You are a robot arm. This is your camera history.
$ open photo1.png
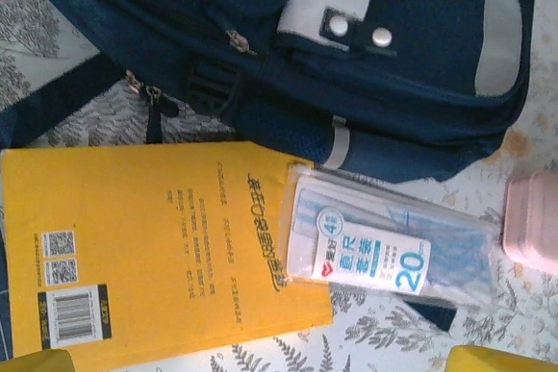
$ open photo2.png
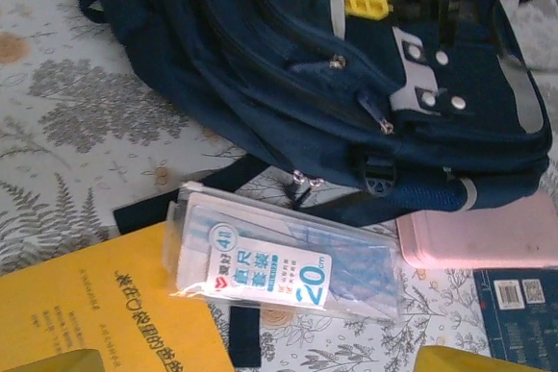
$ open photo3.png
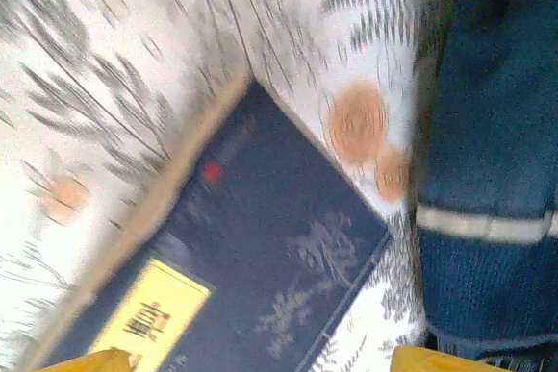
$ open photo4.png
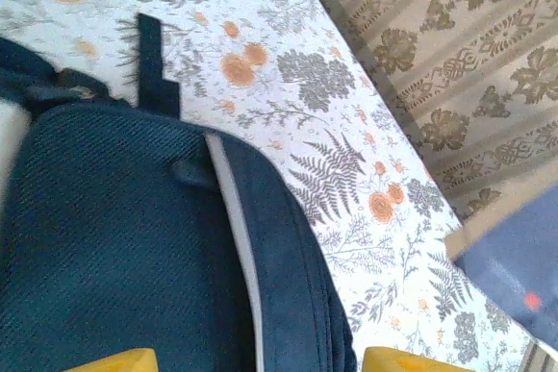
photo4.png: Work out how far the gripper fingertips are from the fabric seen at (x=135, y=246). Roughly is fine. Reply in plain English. The distance from the fingertips to the fabric seen at (x=135, y=246) is 11 centimetres.
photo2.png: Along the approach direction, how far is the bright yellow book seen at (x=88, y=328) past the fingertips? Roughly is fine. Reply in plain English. Looking down the gripper's axis, the fingertips are behind the bright yellow book seen at (x=88, y=328) by 13 centimetres.
